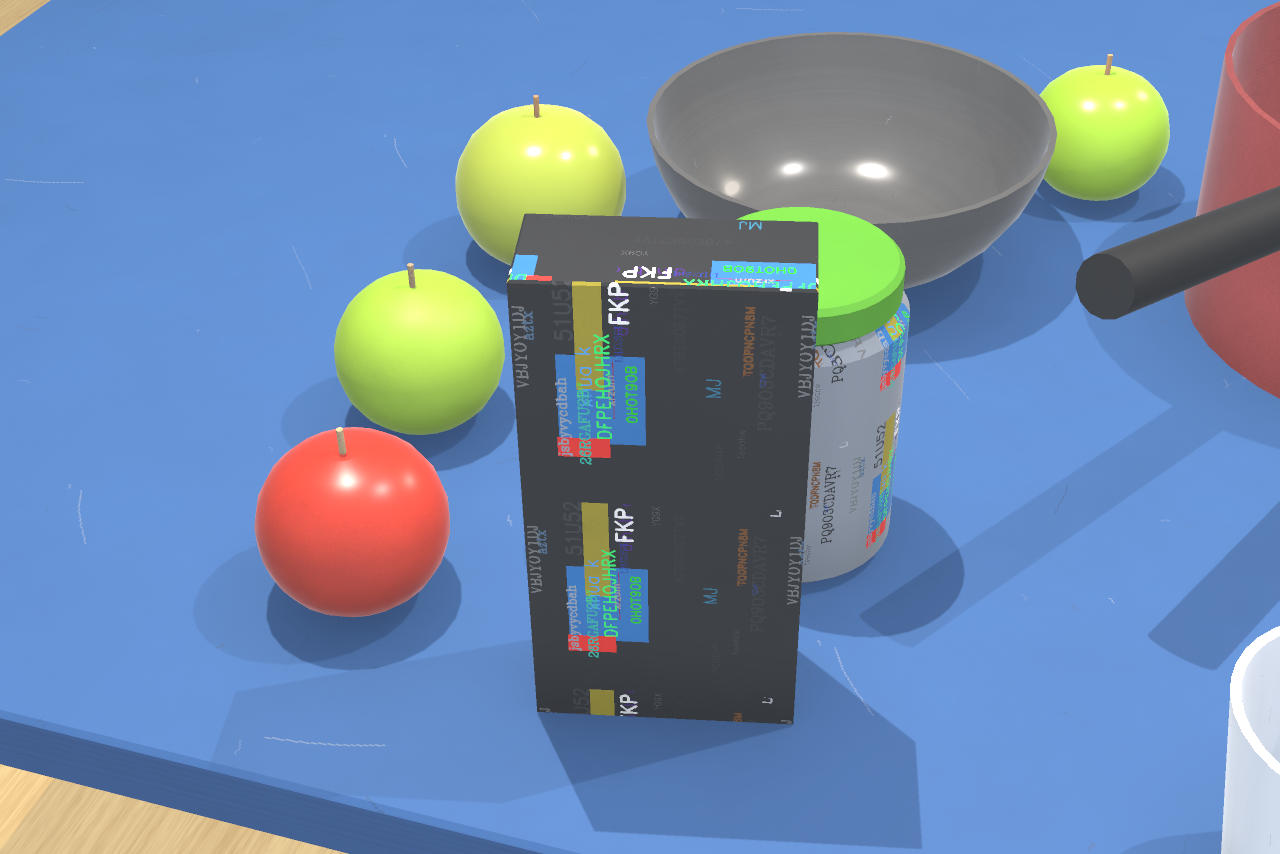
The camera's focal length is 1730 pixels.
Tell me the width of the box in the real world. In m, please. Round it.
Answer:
Around 0.09 m across.
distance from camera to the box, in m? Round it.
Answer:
0.52 m or so.
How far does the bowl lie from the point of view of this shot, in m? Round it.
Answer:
0.87 m from the camera.
